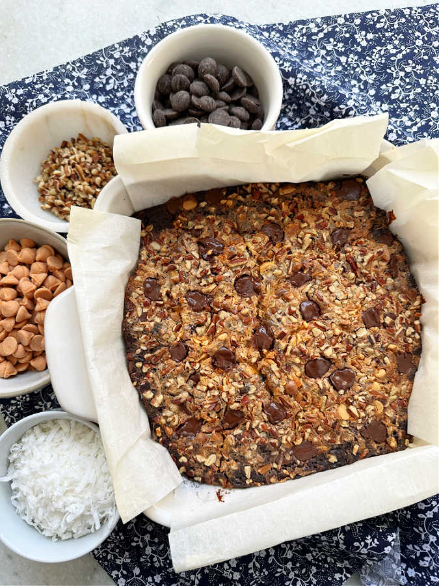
Give me the depth of the spot at (x=339, y=109). Answer in cm. Leave out the unit.
58.5
Find the distance between the spot at (x=315, y=418) and the camera. Answer in cm. Leave out the unit.
48.3
130 centimetres: is the white ceramic bowl at pixel (x=222, y=53) farther than that from the camera?
No.
More than 110 centimetres between the camera and the shredded coconut?
No.
From the white ceramic bowl at pixel (x=222, y=53), how far is the shredded coconut at pixel (x=61, y=479) in cm? Leave out the unit.
31.5
Give an estimate of the distance between the bowl of chocolate chips at pixel (x=209, y=81) and the white rim of bowl at pixel (x=183, y=32). Answer in cm. Leave out the unit.
3.7
Give me the depth of the bowl of chocolate chips at pixel (x=209, y=81). Answer in cm. Leave out the unit.
53.8
